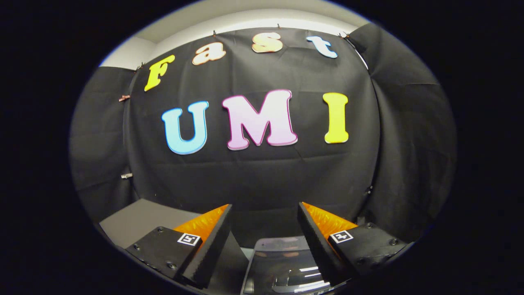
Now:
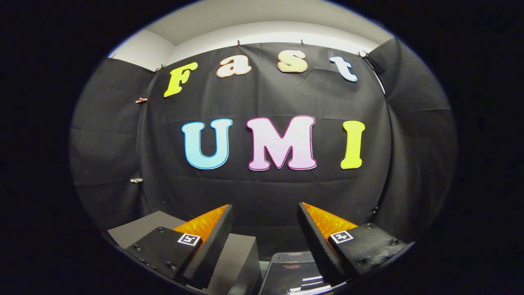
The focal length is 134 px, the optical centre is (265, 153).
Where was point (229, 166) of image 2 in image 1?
[208, 148]
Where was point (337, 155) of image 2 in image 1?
[320, 128]
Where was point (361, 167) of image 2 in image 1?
[348, 141]
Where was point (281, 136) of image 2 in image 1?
[258, 111]
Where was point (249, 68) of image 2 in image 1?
[223, 52]
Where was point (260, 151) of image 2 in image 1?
[237, 129]
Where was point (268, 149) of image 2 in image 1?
[245, 126]
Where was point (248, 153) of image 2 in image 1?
[226, 133]
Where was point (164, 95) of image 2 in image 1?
[145, 89]
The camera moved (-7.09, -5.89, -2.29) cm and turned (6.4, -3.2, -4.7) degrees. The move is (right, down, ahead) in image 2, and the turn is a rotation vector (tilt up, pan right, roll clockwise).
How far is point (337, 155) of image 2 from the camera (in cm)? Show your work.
In image 1: (320, 128)
Lens distortion: too large to triangulate
Estimated depth ≈ 67.4 cm
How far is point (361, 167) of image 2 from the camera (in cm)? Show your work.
In image 1: (348, 141)
Lens distortion: too large to triangulate
Estimated depth ≈ 66.2 cm
